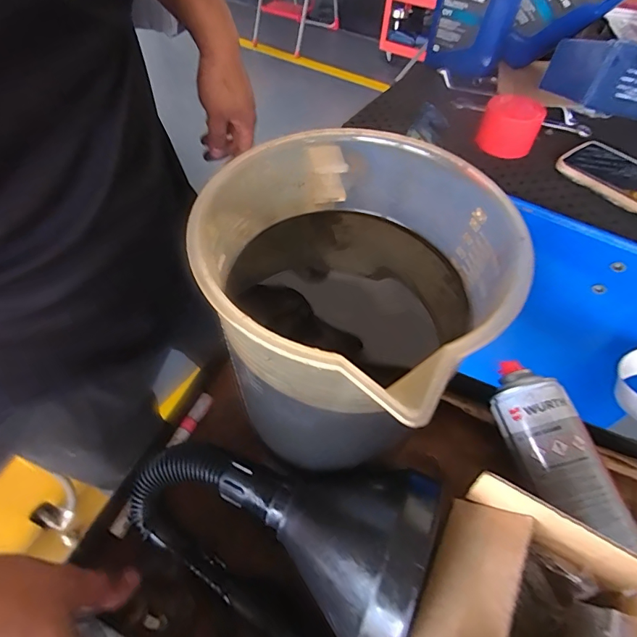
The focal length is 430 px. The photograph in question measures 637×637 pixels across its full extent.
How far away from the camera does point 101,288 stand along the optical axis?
34.8cm

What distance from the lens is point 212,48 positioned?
1.392 feet

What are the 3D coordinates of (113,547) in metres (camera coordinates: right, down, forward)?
(-0.171, 0.188, 0.375)

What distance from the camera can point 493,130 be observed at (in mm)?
471

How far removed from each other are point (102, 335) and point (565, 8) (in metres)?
0.676

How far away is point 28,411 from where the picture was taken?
16.83 inches

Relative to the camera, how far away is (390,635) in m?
0.289

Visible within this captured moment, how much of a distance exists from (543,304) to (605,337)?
0.247 feet

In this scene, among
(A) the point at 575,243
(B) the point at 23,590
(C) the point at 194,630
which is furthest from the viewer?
(A) the point at 575,243

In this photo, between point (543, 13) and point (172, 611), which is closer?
point (172, 611)

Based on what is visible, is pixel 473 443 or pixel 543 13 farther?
pixel 543 13

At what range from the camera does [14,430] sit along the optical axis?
0.433 meters

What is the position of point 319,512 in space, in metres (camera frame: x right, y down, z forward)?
(0.001, 0.142, 0.337)

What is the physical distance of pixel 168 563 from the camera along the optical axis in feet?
1.264

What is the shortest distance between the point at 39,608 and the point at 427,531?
0.234m

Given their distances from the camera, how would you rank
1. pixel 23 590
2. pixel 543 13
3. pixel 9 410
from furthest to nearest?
pixel 543 13
pixel 9 410
pixel 23 590

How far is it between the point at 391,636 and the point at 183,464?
0.193m

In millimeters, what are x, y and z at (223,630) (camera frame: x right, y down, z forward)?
(-77, 247, 370)

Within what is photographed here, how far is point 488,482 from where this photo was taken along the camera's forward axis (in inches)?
11.66

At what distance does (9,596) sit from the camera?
251 millimetres

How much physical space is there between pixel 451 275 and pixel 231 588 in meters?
0.290

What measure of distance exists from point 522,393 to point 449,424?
101 millimetres

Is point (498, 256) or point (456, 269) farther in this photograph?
point (456, 269)
